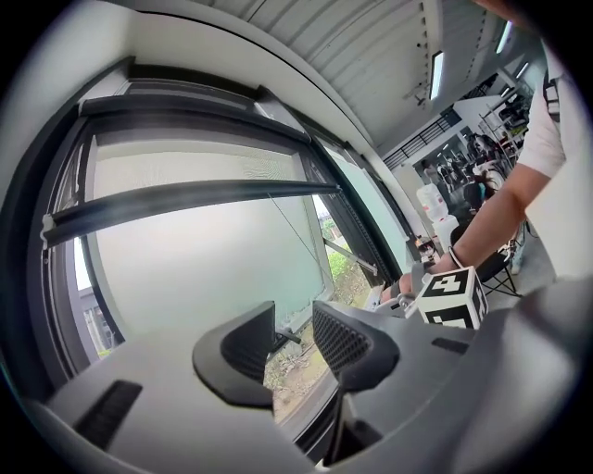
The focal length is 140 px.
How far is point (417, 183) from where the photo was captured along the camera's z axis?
212.1cm

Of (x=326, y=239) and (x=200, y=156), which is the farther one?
(x=326, y=239)

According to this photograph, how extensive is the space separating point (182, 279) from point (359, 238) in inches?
25.37

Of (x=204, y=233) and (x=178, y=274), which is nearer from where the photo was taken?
(x=178, y=274)

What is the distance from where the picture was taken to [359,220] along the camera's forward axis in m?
0.56

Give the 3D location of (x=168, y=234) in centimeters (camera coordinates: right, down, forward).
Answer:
(-32.0, -0.3, 28.2)

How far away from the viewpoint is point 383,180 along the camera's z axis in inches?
101.22

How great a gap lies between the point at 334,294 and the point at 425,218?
9.259ft

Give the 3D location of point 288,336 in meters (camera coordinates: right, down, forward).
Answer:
(-0.021, 0.324, 0.392)

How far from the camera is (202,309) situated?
31.6 cm

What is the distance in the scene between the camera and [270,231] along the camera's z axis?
52.2 cm

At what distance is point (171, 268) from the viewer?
280mm

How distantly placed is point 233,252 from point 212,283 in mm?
110

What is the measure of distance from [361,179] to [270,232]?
5.084 ft

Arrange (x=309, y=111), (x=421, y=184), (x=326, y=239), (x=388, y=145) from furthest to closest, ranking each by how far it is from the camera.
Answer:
1. (x=388, y=145)
2. (x=421, y=184)
3. (x=309, y=111)
4. (x=326, y=239)

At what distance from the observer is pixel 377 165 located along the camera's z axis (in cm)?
257.7

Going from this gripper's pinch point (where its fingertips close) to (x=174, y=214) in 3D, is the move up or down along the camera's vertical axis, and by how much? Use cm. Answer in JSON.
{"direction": "up", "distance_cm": 11.0}

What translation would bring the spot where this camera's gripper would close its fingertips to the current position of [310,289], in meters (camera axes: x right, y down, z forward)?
(0.067, 0.204, 0.535)

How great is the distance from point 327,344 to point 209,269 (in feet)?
1.22

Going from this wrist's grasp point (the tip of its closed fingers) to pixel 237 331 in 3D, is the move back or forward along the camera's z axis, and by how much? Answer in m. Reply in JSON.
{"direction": "back", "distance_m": 0.045}

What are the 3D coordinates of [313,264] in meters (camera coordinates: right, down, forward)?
(0.092, 0.143, 0.687)

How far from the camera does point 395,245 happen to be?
1.19 metres

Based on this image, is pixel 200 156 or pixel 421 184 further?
pixel 421 184

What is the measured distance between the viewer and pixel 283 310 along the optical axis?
508 mm

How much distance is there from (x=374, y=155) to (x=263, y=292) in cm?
341.8

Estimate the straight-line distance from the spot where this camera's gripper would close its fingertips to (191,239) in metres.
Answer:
0.36

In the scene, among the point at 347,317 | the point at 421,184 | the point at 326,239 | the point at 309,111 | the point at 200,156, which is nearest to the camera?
the point at 347,317
